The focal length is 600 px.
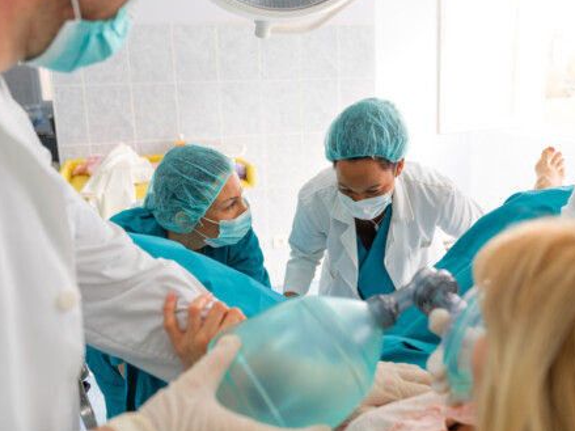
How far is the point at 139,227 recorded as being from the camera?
1.95m

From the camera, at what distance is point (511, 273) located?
631 mm

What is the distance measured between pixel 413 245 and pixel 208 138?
182 centimetres

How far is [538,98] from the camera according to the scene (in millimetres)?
4210

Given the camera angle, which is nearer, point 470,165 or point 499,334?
point 499,334

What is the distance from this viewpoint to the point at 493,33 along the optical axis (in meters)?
3.68

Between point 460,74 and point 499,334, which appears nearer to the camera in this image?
point 499,334

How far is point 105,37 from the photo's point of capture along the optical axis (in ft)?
2.77

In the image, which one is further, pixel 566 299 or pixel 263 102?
pixel 263 102

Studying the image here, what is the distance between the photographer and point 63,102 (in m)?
3.40

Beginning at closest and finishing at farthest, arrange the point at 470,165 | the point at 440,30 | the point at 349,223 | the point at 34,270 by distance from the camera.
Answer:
the point at 34,270, the point at 349,223, the point at 440,30, the point at 470,165

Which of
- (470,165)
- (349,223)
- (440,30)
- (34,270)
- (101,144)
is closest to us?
(34,270)

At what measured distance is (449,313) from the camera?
0.81 m

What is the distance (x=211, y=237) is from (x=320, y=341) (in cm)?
118

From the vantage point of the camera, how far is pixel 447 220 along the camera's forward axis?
2.11 metres

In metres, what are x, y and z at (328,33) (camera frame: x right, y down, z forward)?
(0.24, -1.06, 3.52)

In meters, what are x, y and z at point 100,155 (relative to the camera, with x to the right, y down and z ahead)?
(-1.03, -0.33, 3.44)

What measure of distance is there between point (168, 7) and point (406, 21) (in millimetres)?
1479

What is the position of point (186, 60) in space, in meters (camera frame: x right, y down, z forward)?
(-0.56, -0.87, 3.45)

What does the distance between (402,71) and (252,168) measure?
1.30 metres

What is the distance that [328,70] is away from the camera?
358 cm

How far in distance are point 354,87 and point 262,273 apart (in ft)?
6.09

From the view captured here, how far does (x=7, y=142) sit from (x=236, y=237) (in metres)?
1.27
